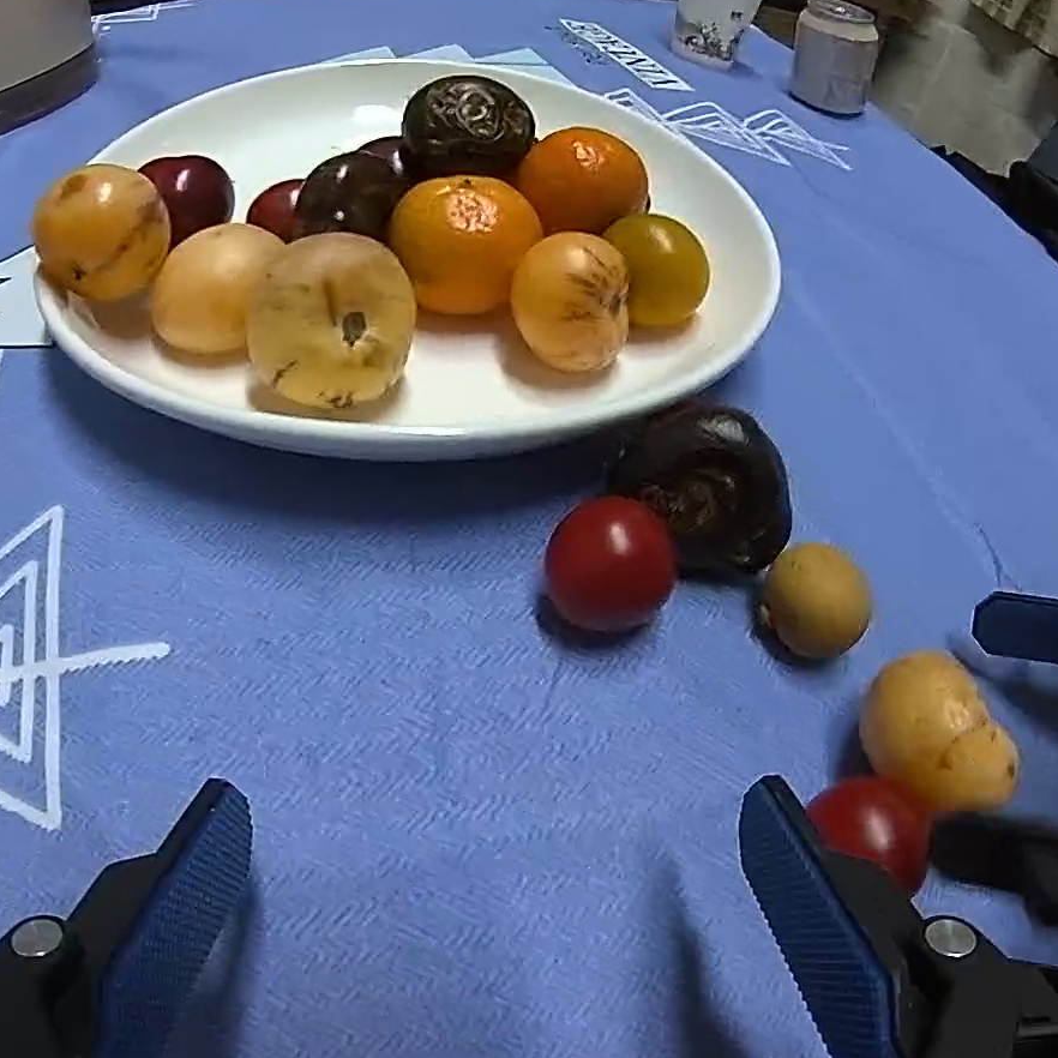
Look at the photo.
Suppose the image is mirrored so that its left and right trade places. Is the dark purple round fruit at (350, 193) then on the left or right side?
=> Right.
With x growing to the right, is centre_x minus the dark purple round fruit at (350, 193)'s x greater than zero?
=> Yes.
